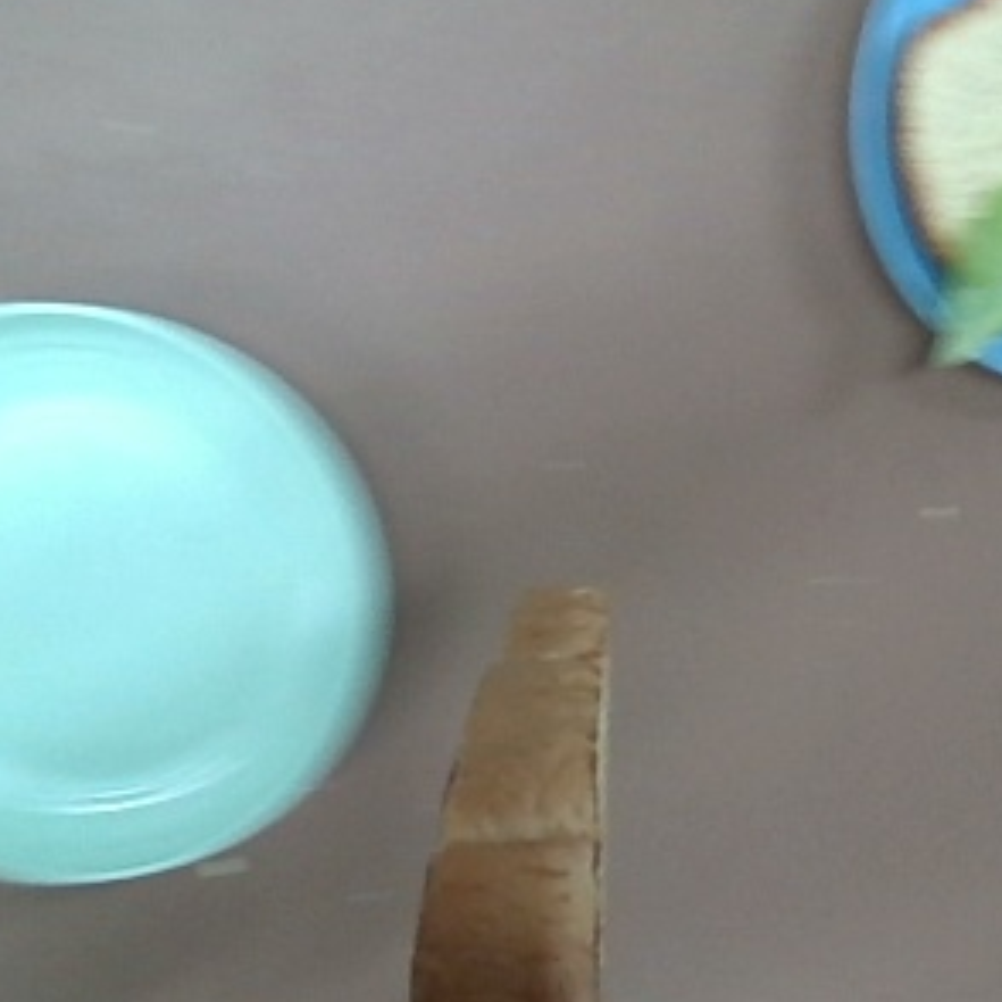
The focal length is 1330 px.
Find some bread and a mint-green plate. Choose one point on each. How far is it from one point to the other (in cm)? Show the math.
Bread: at (990, 80), depth: about 47.3 cm
Mint-green plate: at (52, 564), depth: about 44.9 cm
Difference in the image plane: about 37.1 cm
Depth difference = 47.3 - 44.9 = 2.4 cm
Total distance = sqrt(difference in the image plane^2 + depth difference^2) = sqrt(37.1^2 + 2.4^2) = 37.2 cm
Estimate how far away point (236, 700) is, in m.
0.476
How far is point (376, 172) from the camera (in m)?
0.448
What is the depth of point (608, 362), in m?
0.485
